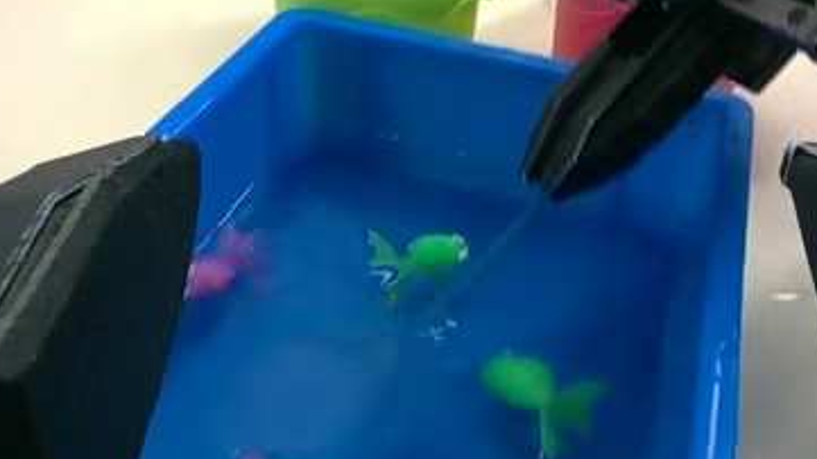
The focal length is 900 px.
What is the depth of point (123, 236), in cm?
7.4
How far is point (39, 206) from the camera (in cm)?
7.2
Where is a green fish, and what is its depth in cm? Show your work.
Pixel: (523, 380)
Edges: (522, 358), (583, 434)
Span in the image = √((583 - 522)² + (434 - 358)²) = 97 px
Physical span ≈ 3.1 cm
Depth = focal length × physical span / span in the image = 900 × 3.1 / 97 = 28.8 cm
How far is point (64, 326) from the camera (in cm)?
6.3
